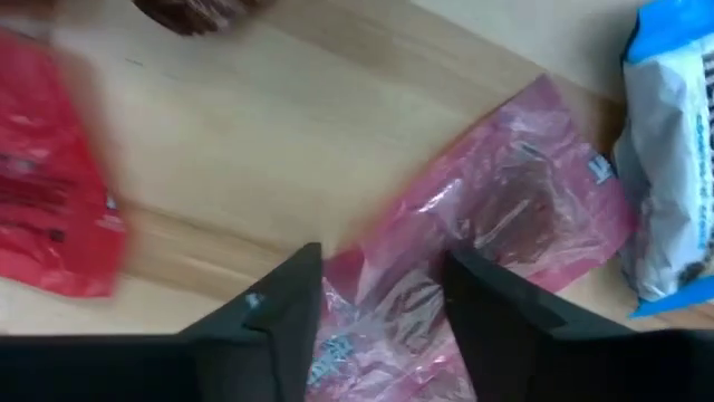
the pink packet at column 503, row 223 left-right relation to gripper: right
the pink packet at column 503, row 223 offset above or below gripper aim (wrist camera): 1 centimeter up
